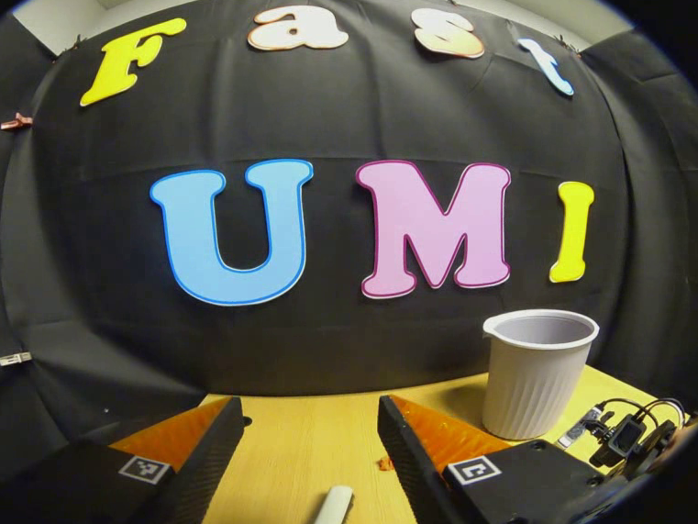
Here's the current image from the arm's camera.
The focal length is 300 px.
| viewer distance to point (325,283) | 614 mm |
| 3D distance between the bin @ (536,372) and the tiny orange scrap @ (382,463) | 325 mm |
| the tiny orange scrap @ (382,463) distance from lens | 402 mm |
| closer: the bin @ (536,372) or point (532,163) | the bin @ (536,372) |
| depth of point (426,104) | 592 mm |
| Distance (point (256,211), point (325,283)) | 223 mm |
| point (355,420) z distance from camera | 562 mm |
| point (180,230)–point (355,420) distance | 612 mm |
